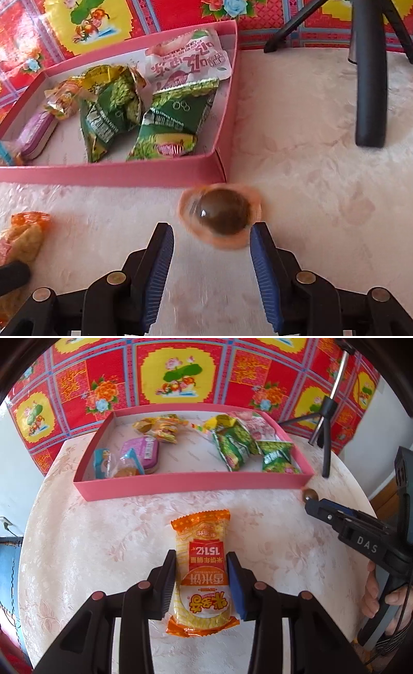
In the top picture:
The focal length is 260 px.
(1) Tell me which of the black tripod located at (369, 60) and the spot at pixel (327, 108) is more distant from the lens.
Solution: The spot at pixel (327, 108)
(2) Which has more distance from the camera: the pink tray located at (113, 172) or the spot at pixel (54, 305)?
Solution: The pink tray located at (113, 172)
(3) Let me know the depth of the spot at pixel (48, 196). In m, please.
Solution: Approx. 0.184 meters
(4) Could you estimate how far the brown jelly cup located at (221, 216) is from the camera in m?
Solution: Approx. 0.128 meters
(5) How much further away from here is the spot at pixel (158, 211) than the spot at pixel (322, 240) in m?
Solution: Approx. 0.035 meters
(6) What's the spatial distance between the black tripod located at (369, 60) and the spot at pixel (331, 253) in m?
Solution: Approx. 0.118 meters
